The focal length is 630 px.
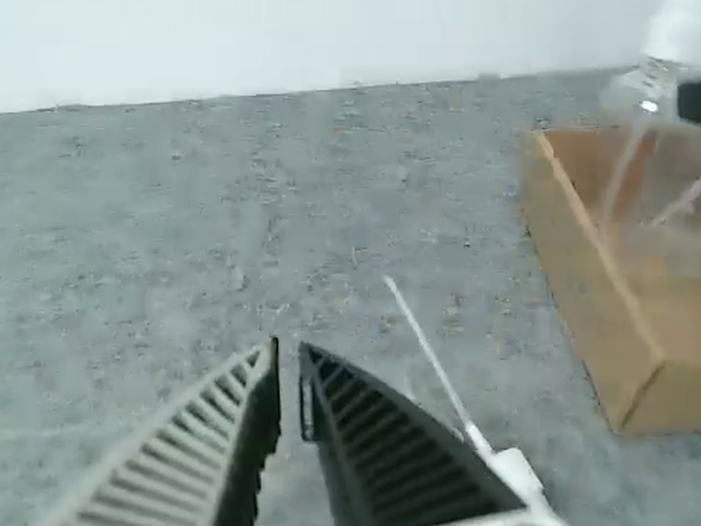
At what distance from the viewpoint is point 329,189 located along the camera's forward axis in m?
0.390

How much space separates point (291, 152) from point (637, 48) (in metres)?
0.291

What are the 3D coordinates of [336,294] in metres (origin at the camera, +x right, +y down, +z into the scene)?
(-0.007, 0.016, 0.328)

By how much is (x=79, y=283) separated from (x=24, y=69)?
191 millimetres

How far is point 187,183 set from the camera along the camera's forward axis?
39.3 cm

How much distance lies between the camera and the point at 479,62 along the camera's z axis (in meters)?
0.482

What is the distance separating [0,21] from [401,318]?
32.4cm

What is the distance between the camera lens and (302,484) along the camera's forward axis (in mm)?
257

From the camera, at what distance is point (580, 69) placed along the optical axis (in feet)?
1.638

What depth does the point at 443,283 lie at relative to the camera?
335 mm

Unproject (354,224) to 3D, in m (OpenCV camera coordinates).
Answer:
(0.002, -0.022, 0.367)

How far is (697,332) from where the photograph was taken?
313mm

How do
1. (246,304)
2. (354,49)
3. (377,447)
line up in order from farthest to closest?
(354,49), (246,304), (377,447)

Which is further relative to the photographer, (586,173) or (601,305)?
(586,173)

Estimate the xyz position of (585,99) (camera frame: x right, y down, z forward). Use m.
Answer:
(0.174, -0.121, 0.468)

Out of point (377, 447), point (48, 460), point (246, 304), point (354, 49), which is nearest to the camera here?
point (377, 447)

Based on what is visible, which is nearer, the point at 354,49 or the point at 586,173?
the point at 586,173

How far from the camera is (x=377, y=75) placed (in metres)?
0.476

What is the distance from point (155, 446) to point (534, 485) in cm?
19.0

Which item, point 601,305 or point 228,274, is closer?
point 601,305

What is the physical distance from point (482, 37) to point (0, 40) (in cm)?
33.3

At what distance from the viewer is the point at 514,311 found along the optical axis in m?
0.322

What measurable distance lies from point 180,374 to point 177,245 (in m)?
0.088
